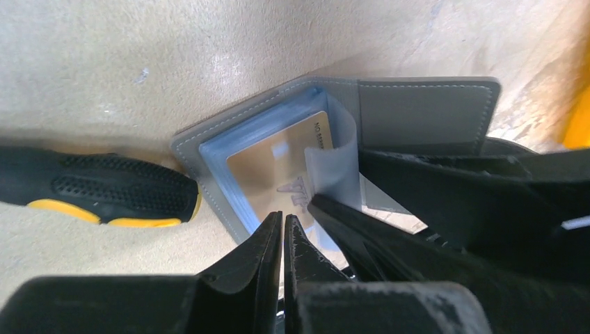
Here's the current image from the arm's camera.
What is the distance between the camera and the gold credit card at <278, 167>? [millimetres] It's about 157 millimetres away.
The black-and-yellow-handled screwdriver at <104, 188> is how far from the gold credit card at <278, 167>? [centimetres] Somewhere around 7.8 centimetres.
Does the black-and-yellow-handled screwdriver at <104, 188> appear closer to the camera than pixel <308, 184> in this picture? Yes.
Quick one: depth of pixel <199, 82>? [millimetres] 130 millimetres from the camera.
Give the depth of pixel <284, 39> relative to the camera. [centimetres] Pixel <284, 39> sits about 13.5 centimetres away.
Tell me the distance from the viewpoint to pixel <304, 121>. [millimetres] The camera is 148 millimetres from pixel <304, 121>.
